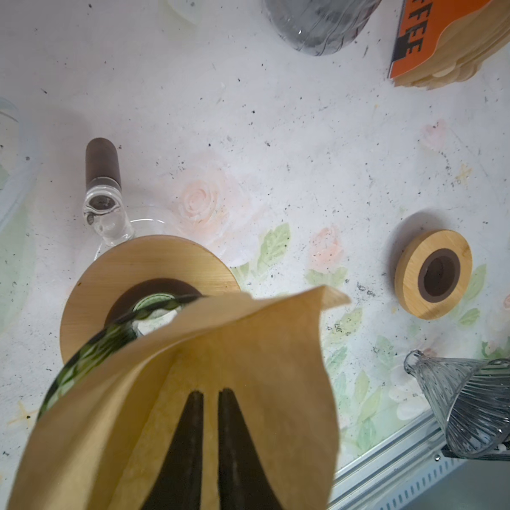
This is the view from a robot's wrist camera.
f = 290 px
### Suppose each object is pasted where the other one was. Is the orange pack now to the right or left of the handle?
left

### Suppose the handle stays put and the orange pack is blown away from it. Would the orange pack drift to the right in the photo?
yes

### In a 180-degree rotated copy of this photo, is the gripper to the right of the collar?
no

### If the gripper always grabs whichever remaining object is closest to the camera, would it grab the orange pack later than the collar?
yes

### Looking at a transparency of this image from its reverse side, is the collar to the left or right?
right

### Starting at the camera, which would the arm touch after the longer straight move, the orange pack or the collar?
the orange pack

